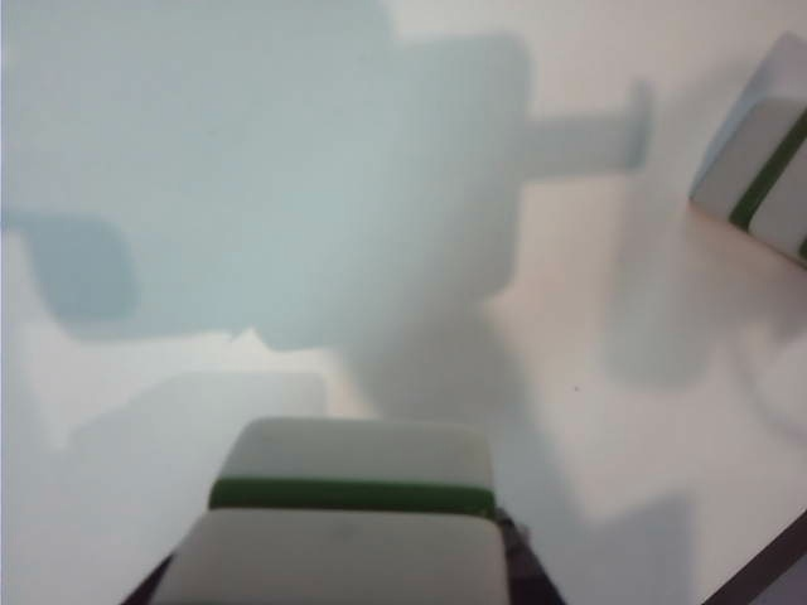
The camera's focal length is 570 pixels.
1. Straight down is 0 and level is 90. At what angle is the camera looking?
approximately 26 deg
